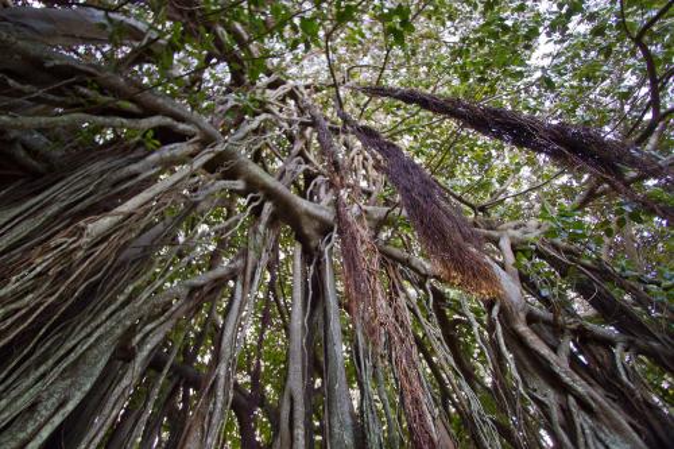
Would you mind estimating how wide the dense root curtain located at column 433, row 217 is? Report lengths in m.
0.29
Find the depth of the dense root curtain located at column 433, row 217. Report lengths in m.
3.30
